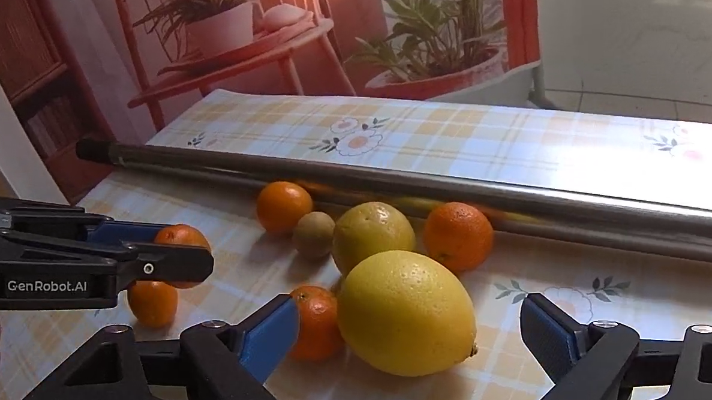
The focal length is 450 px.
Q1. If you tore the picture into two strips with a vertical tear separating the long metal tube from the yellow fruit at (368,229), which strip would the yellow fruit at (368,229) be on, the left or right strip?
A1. left

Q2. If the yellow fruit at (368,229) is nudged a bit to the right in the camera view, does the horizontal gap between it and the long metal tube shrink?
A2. yes

